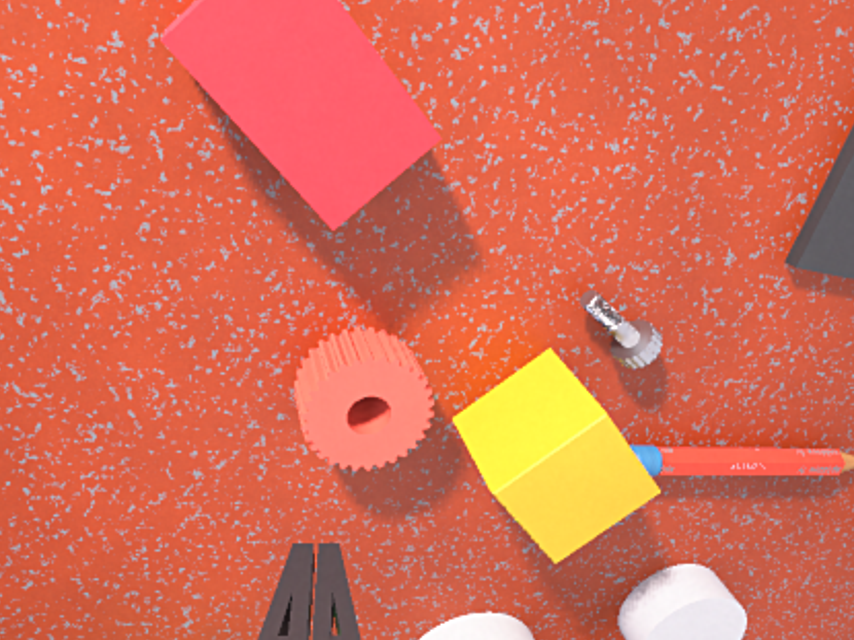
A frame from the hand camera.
I need to know which of the cap seen at x=682, y=622 and the bolt seen at x=626, y=338 is closer to the gripper fingertips.
A: the cap
B: the bolt
B
In the image from the wrist camera, what shift lines the gripper up on point x=33, y=608?
A: 0.091m to the left and 0.064m up
B: 0.091m to the right and 0.064m up
C: 0.091m to the right and 0.064m down
D: 0.091m to the left and 0.064m down
D
What is the projected distance from the fingertips to the block seen at x=554, y=457 along the approach direction?
A: 0.076m
B: 0.035m
C: 0.164m
D: 0.016m
B
Which way is point x=721, y=15 from the gripper, left or right?
A: right
B: left
A
